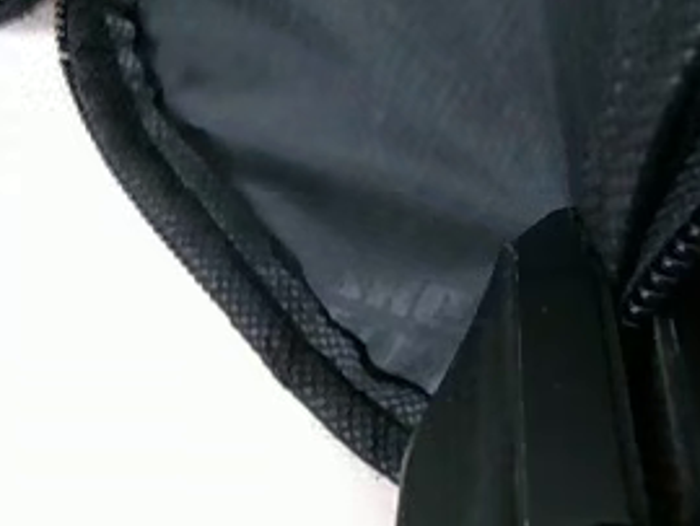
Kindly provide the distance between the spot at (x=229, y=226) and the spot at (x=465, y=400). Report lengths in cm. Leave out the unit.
6.9
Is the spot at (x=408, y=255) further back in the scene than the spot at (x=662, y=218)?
yep
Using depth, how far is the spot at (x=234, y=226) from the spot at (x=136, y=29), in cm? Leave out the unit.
3.8
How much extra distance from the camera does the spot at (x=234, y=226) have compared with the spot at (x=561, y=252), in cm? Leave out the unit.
5.8
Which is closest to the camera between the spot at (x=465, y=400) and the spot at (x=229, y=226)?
spot at (x=465, y=400)
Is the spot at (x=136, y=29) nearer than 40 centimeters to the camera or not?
yep
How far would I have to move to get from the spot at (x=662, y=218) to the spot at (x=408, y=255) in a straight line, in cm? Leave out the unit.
4.7
